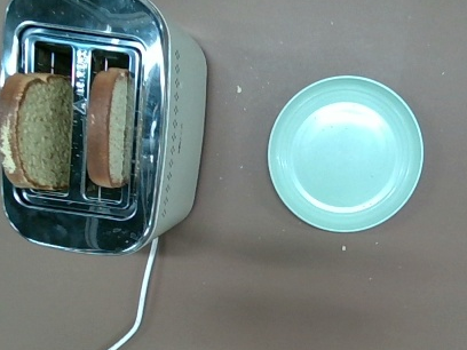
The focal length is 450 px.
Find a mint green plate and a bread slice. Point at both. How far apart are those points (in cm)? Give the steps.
Mint green plate: at (345, 149), depth ≈ 58.3 cm
Bread slice: at (34, 103), depth ≈ 38.4 cm
Gap across the image ≈ 29.2 cm
Depth gap = 58.3 − 38.4 = 19.9 cm
Total distance = √(gap across the image² + depth gap²) = √(29.2² + 19.9²) = 35.3 cm
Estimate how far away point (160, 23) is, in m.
0.394
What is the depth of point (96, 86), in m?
0.368
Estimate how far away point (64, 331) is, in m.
0.649
